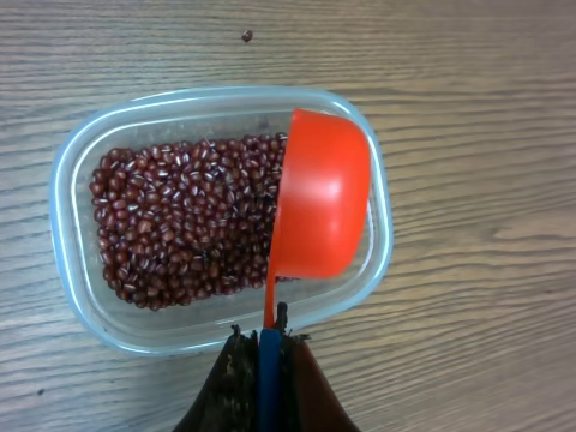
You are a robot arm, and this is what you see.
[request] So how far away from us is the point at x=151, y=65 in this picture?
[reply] About 0.242 meters from the camera.
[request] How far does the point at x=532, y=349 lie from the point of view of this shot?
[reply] Roughly 0.330 meters.
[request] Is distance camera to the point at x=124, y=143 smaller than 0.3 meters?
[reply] yes
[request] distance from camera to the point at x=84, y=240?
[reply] 0.167 meters from the camera.
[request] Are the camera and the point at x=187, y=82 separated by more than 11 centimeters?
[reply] yes
